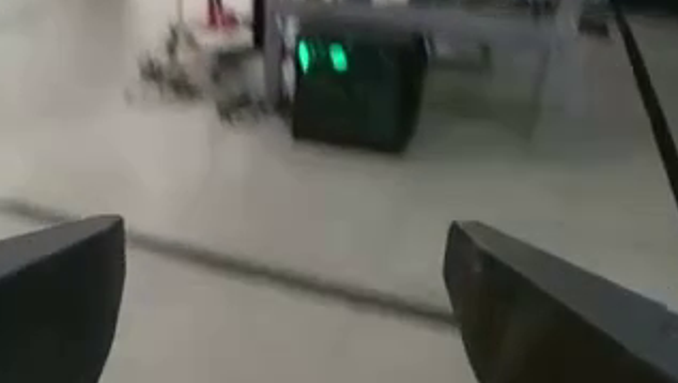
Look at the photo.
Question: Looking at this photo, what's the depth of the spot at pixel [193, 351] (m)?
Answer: Its depth is about 1.836 m.

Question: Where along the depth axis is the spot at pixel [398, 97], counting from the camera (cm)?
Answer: Depth: 282.3 cm.

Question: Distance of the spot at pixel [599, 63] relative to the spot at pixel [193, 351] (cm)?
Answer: roughly 304.6 cm

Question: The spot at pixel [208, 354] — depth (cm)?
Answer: It's about 183.6 cm away.

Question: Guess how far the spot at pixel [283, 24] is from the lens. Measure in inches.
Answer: 114.9 in, roughly.

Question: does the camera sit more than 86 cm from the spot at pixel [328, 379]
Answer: yep

